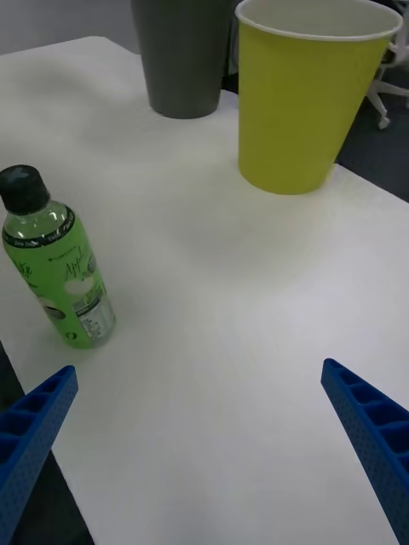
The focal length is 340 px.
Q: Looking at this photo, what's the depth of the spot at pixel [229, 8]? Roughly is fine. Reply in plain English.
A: In this image, the depth of the spot at pixel [229, 8] is roughly 59 cm.
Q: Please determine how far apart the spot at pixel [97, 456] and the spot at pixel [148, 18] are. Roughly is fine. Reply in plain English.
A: Measured in 3D, the distance from the spot at pixel [97, 456] to the spot at pixel [148, 18] is 67 cm.
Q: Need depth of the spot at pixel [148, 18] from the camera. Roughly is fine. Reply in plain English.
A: In camera coordinates, the spot at pixel [148, 18] has a depth of 58 cm.
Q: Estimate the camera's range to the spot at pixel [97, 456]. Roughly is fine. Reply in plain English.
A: From the lens, the spot at pixel [97, 456] is about 30 cm away.
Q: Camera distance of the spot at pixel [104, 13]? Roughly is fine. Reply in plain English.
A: The depth of the spot at pixel [104, 13] is 180 cm.
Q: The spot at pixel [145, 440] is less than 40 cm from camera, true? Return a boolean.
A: true
